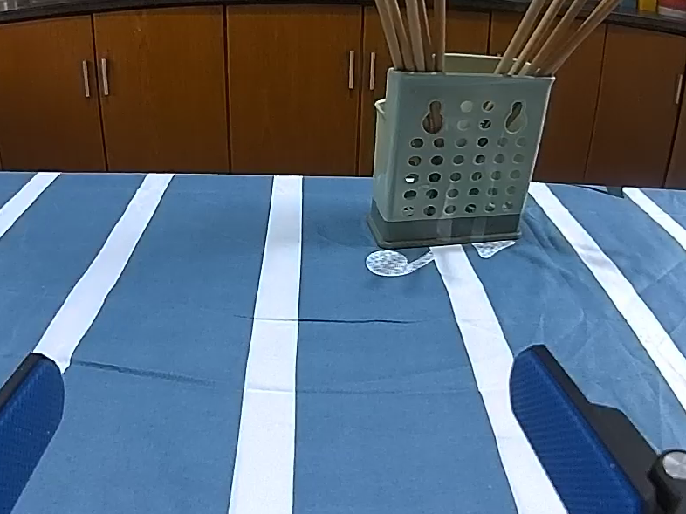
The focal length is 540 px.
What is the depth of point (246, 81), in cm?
150.1
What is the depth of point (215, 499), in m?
0.22
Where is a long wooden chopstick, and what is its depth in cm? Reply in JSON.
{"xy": [548, 65], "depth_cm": 36.7}
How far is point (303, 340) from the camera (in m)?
0.33
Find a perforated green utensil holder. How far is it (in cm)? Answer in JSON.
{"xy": [456, 135], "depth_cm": 38.8}
